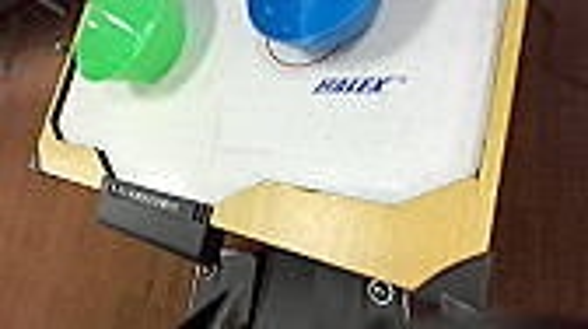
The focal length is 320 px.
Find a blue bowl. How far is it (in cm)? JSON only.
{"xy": [313, 26], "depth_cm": 36.2}
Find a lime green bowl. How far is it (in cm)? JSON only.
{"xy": [131, 40], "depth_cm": 55.7}
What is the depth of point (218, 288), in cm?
94.2
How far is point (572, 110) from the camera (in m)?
0.852
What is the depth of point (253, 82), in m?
0.393
